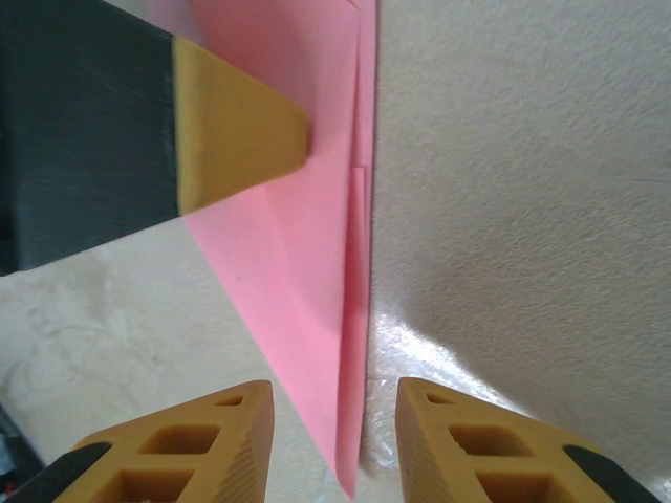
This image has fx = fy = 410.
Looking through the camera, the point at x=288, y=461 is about 6 inches away.
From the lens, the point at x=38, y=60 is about 3 inches away.
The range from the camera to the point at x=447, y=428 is 3 inches.
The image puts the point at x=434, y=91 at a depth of 4 inches.
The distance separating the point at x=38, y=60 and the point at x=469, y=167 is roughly 3 inches.
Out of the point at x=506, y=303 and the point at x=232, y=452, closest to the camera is the point at x=232, y=452.
